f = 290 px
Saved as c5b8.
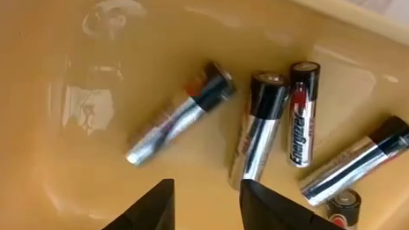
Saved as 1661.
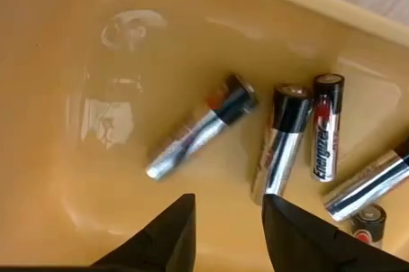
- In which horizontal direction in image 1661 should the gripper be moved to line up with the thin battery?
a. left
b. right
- b
